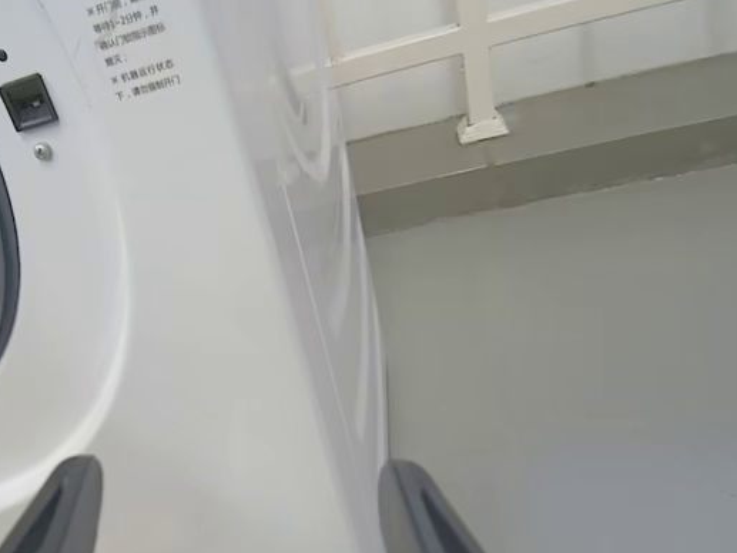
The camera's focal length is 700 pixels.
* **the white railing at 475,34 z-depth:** 42.9 in
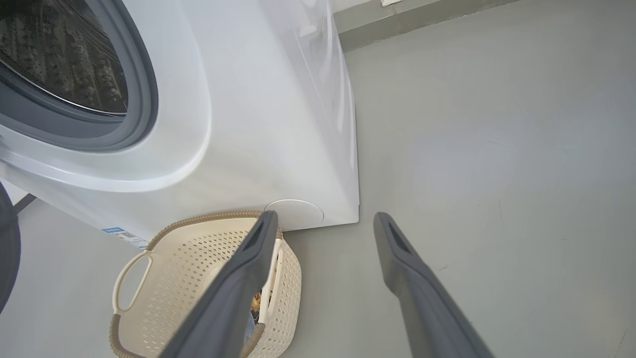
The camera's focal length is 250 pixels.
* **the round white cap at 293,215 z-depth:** 17.8 in
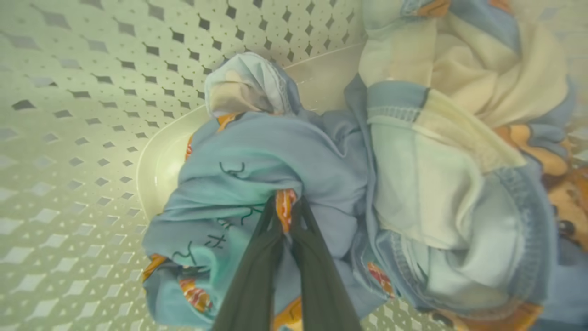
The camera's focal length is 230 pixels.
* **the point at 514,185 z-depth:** 2.8 in
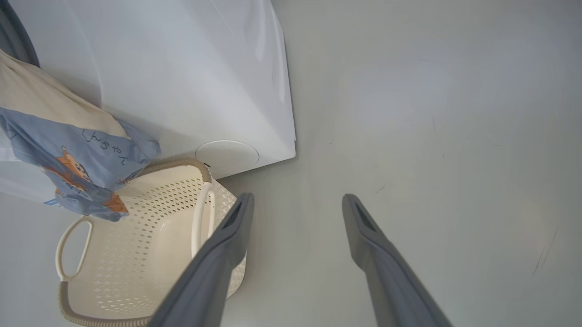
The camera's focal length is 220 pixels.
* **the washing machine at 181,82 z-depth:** 9.9 in
